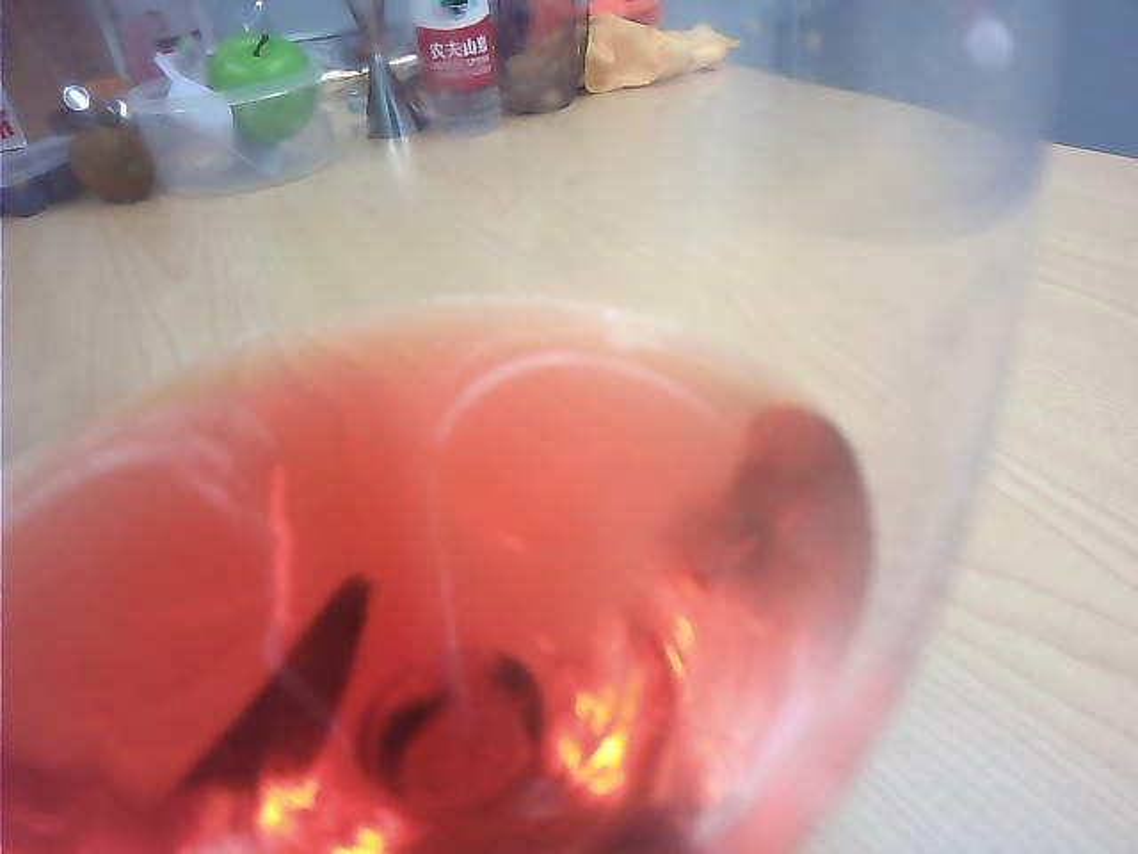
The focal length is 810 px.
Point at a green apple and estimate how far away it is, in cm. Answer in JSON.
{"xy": [251, 57], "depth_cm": 60.2}
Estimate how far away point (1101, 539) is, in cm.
24.0
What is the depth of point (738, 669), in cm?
21.5
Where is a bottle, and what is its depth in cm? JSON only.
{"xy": [456, 84], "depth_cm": 71.7}
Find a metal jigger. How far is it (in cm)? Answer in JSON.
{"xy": [393, 120], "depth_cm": 74.2}
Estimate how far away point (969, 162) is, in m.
0.558
